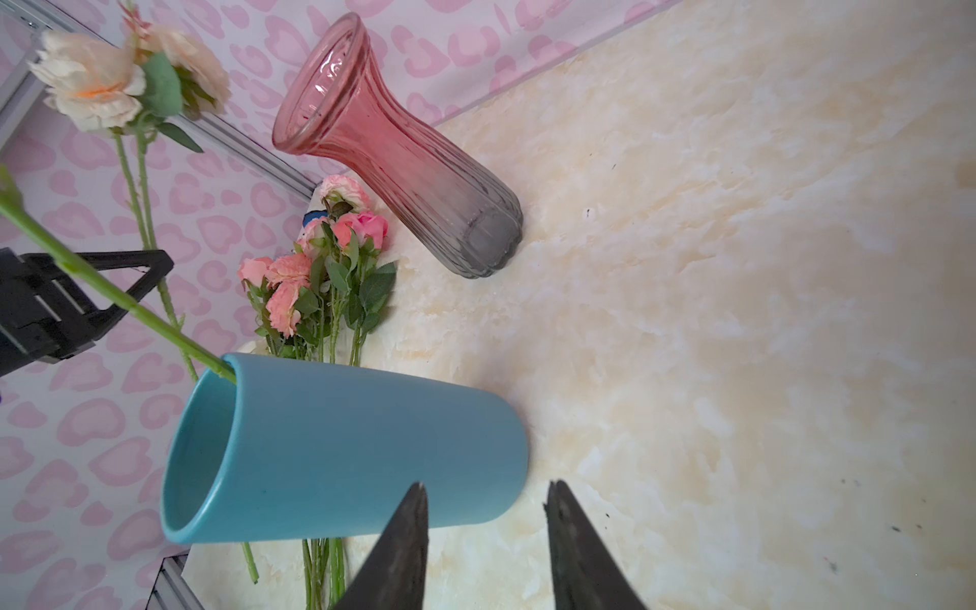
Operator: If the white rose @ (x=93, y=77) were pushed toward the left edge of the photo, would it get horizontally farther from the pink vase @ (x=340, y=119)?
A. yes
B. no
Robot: A. yes
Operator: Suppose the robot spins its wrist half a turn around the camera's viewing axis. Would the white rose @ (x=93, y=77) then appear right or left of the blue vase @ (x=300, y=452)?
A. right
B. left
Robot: A. right
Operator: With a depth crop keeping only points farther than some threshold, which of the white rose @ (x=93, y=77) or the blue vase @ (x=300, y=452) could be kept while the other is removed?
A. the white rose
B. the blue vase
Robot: A. the white rose
